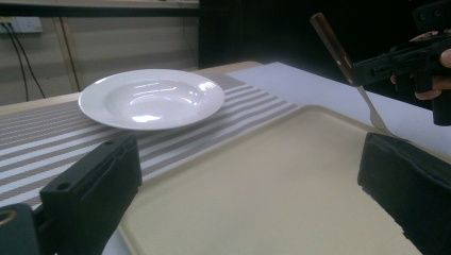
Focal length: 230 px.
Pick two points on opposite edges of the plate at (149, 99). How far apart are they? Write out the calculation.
True size ~ 20.5 cm
Opposite edges: (79, 99), (223, 99)
Apparent size = 223 - 79 = 144 px
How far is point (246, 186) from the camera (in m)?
0.251
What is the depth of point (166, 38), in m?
1.616
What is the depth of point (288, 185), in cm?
25.9
